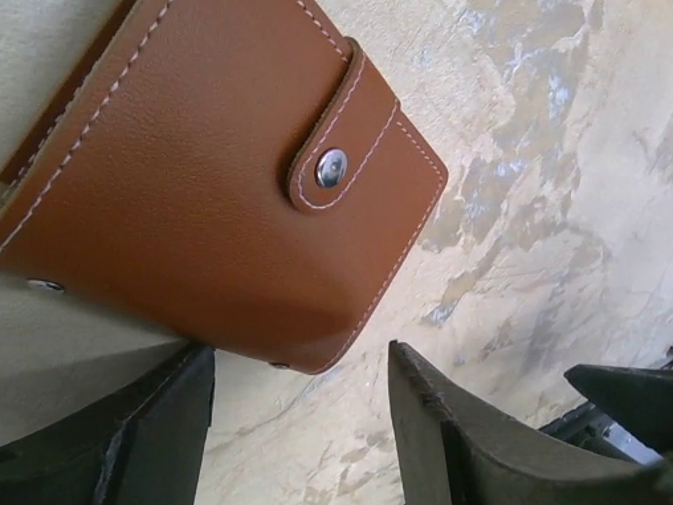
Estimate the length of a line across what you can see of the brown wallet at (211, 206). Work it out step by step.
Real span ~ 7.6 cm
Opposite edges: (135, 313), (337, 31)
Span in pixels = sqrt((337 - 135)**2 + (313 - 31)**2) = 347 px
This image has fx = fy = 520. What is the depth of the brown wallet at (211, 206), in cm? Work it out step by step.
Depth = focal length * real span / span in pixels = 520 * 7.6 / 347 = 11.4 cm
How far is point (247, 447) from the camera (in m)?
0.185
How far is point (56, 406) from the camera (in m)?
0.128
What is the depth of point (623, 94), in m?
0.246
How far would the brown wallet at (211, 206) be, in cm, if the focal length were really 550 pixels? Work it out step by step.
Depth = focal length * real span / span in pixels = 550 * 7.6 / 347 = 12.0 cm
